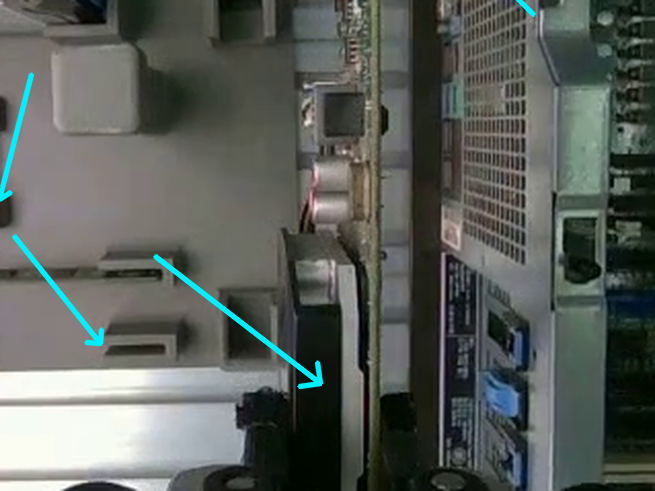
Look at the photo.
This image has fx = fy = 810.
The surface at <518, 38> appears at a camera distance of 27 cm.
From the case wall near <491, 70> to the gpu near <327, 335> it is 20 cm.
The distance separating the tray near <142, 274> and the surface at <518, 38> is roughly 20 cm.
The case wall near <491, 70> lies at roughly 30 cm from the camera.
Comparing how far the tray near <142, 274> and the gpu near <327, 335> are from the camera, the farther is the tray.
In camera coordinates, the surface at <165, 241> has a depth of 40 cm.
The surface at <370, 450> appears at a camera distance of 14 cm.
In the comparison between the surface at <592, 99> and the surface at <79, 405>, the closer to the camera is the surface at <592, 99>.
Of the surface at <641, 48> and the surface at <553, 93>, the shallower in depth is the surface at <553, 93>.
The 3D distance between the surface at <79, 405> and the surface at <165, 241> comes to 10 cm.
